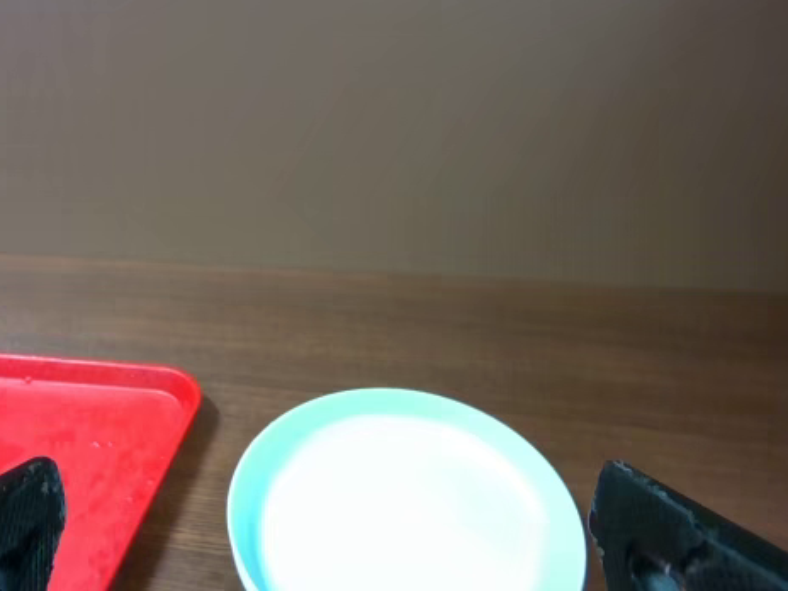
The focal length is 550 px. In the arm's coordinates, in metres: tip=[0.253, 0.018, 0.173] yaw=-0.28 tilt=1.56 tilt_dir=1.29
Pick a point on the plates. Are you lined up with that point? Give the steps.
Plates: pixel (403, 500)
Going straight down, the gripper lands: below the image
Error right in the image ≈ 0.045 m
Error up in the image ≈ 0.161 m
Image right, in the arm's axes = (cos(yaw), sin(yaw)) = (cos(-0.28), sin(-0.28)) = (0.961, -0.276)
Image up, in the arm's axes = (-sin(yaw), cos(yaw)) = (0.276, 0.961)
Move = error right · image right + error up · image up = 0.045 · (0.961, -0.276) + 0.161 · (0.276, 0.961) = (0.088, 0.142) m
Goal = tip + move = (0.253, 0.018) + (0.088, 0.142) = (0.341, 0.160) m
Length of the move = √(0.088² + 0.142²) = 0.167 m
Lined up (within 0.02 m)? 0.167 ≥ 0.02, so no
